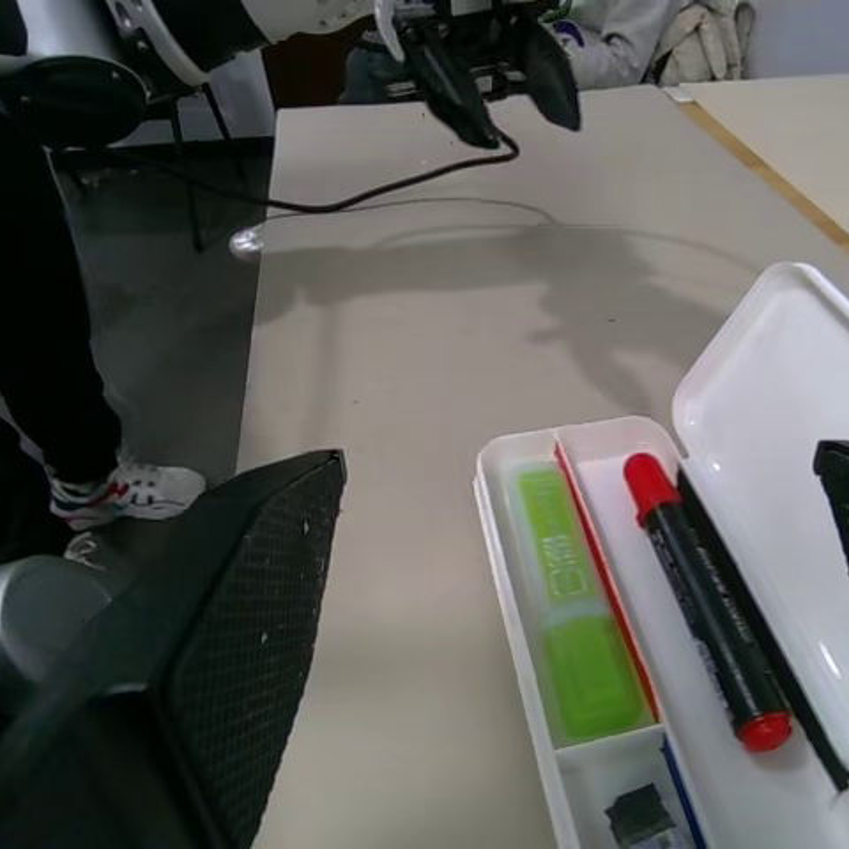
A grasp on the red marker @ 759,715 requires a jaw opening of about 17 millimetres.
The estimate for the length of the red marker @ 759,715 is 128 millimetres.
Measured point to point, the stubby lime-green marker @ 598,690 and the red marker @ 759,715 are 52 millimetres apart.
